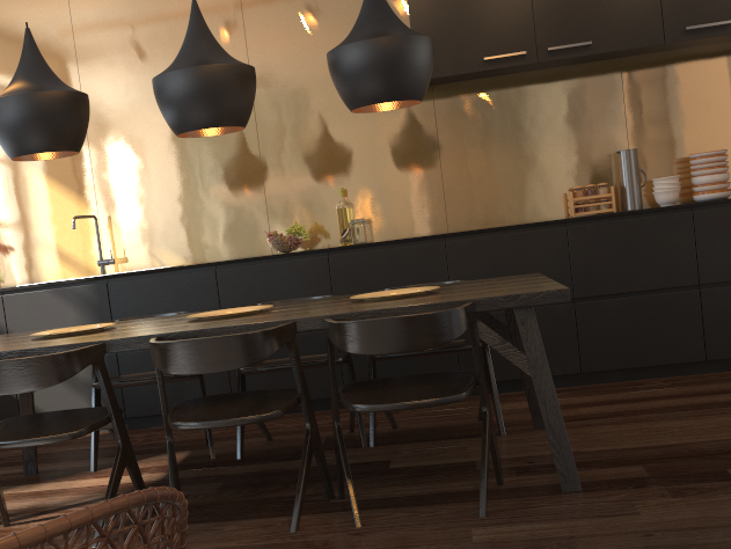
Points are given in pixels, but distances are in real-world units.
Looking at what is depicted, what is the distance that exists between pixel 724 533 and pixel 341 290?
2.99m

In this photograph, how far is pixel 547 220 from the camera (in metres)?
5.69

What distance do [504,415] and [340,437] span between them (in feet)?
5.32

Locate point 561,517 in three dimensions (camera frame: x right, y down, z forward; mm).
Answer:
(600, 747, 3169)

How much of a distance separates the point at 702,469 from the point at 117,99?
167 inches

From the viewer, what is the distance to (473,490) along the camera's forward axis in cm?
359

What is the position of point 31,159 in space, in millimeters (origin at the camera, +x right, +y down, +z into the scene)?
(-1398, -485, 4233)

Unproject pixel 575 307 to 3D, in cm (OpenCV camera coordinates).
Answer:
(109, 18, 547)

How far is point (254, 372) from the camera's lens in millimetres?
4662

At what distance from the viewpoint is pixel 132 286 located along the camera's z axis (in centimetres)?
565

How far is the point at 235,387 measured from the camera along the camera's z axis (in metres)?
5.63

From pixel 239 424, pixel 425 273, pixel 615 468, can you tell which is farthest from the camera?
pixel 425 273

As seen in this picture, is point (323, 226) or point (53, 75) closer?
point (53, 75)

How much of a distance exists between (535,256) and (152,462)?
2258 mm

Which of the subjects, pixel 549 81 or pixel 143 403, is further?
pixel 549 81

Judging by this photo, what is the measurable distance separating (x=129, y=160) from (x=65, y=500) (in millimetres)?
2786

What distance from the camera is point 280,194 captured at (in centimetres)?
627

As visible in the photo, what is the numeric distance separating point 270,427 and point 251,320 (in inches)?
68.1

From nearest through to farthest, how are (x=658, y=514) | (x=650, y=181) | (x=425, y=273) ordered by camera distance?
(x=658, y=514), (x=425, y=273), (x=650, y=181)

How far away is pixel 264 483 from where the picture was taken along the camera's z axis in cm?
403

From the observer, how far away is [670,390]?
509 centimetres

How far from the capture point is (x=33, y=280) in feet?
21.0

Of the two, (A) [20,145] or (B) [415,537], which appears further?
(A) [20,145]
